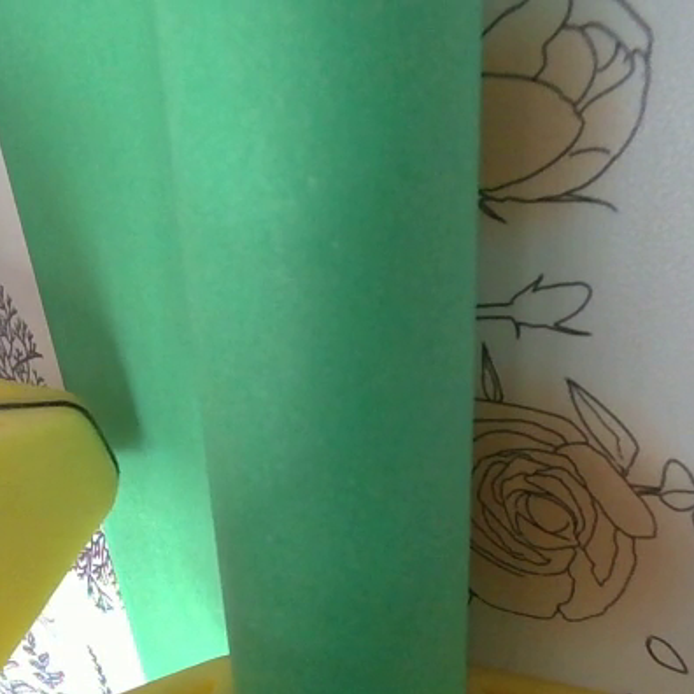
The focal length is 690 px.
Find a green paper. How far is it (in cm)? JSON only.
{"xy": [321, 121], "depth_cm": 4.7}
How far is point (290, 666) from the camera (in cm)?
6.2
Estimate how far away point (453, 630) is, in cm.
6.4
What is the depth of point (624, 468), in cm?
6.4
